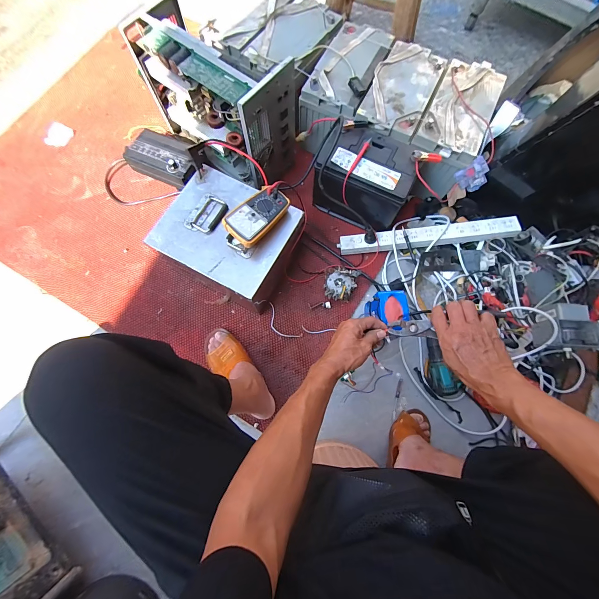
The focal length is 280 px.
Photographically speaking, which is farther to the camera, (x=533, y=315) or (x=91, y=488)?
(x=533, y=315)

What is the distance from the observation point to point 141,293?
32.69 inches

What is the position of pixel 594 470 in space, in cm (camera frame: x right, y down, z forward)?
(32.3, 18.7, 31.1)

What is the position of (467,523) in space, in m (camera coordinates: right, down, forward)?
(0.203, 0.270, 0.343)

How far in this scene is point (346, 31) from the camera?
85.0 centimetres

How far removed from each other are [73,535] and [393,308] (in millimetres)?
953

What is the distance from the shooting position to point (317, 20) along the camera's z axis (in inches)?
33.82

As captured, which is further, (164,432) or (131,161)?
(131,161)

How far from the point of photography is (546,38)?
1.14 m

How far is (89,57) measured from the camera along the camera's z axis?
1104 millimetres

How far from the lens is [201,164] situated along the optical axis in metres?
0.74

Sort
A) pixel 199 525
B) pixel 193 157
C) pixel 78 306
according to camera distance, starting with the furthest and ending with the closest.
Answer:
pixel 78 306, pixel 193 157, pixel 199 525

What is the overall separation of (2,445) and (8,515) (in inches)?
9.15

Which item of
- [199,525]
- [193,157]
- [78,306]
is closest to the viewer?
[199,525]

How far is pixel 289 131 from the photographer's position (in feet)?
2.69

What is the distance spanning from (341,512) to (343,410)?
1.337 ft

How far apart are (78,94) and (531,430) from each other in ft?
5.11

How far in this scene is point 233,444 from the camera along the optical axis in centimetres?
36.9

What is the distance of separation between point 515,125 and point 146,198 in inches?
43.50

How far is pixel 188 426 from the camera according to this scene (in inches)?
13.44

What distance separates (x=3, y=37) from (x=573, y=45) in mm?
2047

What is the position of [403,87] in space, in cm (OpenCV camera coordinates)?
(29.0, -58.9, 79.0)

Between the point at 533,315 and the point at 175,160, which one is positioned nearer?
the point at 533,315
